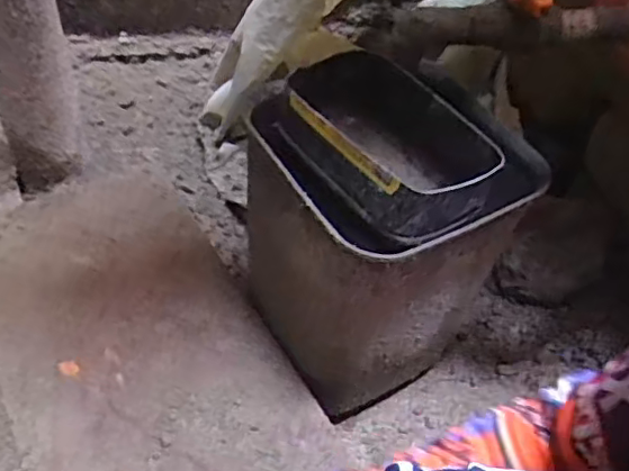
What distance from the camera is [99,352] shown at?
2.301ft

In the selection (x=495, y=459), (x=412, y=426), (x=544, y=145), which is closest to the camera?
(x=495, y=459)

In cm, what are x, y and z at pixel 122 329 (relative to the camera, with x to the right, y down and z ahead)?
(-20.9, 10.3, 72.1)

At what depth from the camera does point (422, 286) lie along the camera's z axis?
1.884 ft

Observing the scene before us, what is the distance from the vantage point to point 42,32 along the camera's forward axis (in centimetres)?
76.3

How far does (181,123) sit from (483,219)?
0.650 m

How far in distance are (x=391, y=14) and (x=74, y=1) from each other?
0.526 metres

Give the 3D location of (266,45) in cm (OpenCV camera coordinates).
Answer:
(-6.3, -25.0, 86.3)

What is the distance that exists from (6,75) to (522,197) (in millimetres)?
606

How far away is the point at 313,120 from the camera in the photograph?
56.2 cm

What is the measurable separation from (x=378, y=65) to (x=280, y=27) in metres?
0.266

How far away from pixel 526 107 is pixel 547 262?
0.284 m

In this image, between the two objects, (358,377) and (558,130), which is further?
(558,130)

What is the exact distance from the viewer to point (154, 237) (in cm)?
81.1

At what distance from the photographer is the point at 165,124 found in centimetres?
105.1

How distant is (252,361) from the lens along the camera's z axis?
2.267 feet

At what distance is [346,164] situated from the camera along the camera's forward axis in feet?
1.789

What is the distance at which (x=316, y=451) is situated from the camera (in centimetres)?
63.0

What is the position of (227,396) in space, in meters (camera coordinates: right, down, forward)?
(-0.087, 0.162, 0.666)

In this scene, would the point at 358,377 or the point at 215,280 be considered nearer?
the point at 358,377

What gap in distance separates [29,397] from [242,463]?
0.745ft

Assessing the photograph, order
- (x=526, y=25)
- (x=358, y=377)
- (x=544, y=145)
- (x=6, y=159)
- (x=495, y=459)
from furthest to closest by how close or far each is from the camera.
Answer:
(x=544, y=145) → (x=6, y=159) → (x=358, y=377) → (x=526, y=25) → (x=495, y=459)

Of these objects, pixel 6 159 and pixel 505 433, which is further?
pixel 6 159
